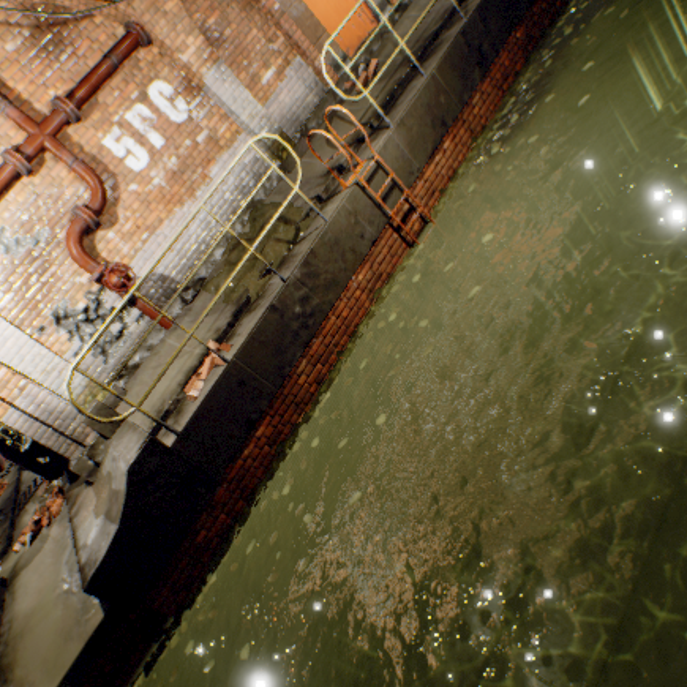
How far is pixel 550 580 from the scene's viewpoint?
669 centimetres

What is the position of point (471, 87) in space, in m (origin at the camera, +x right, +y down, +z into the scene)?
(1.89, -3.76, 7.93)

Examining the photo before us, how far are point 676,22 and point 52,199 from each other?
12306 mm

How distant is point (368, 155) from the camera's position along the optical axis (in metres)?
7.25

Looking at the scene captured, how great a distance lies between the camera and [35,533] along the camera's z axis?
28.1ft

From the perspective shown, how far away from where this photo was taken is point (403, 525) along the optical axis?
7.23 m

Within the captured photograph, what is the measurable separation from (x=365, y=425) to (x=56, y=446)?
4.38 meters

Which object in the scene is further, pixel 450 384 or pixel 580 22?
pixel 580 22

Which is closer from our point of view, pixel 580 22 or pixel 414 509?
pixel 414 509

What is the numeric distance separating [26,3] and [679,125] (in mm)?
11246

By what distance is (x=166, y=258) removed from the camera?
7.78m

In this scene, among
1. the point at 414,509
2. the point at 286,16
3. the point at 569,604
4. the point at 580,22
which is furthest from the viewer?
the point at 580,22

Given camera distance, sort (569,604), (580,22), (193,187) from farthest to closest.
(580,22) > (193,187) > (569,604)

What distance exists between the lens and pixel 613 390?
25.8 ft

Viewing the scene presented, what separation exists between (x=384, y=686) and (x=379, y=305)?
5365mm

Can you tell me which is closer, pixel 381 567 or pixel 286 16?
pixel 381 567

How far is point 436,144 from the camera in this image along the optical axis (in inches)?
298

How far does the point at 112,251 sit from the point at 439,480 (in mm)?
5914

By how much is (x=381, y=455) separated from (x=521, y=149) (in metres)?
5.50

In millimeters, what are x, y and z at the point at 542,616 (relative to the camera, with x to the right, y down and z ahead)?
(2628, 3632, 6467)

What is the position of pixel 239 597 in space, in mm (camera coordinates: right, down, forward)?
(-1279, 3129, 5909)

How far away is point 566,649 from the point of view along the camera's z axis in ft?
19.9

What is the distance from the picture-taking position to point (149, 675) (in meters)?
5.16
